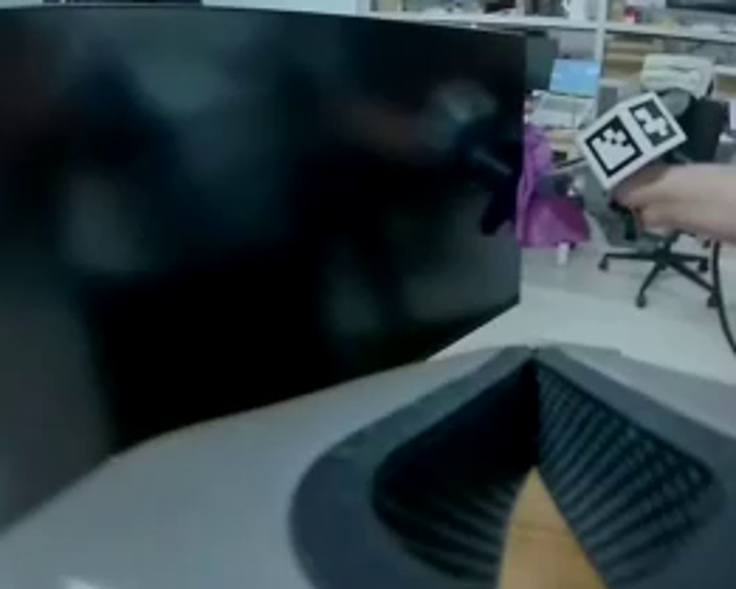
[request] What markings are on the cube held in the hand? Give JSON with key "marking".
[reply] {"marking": "black and white square marker patterns"}
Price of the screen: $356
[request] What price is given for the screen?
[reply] $356
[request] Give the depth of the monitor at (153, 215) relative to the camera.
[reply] Around 278mm.
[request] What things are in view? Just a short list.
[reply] large black screen, hand, marker cube, office chair, laptop, purple cloth, shelves
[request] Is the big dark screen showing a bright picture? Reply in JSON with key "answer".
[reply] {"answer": "no"}
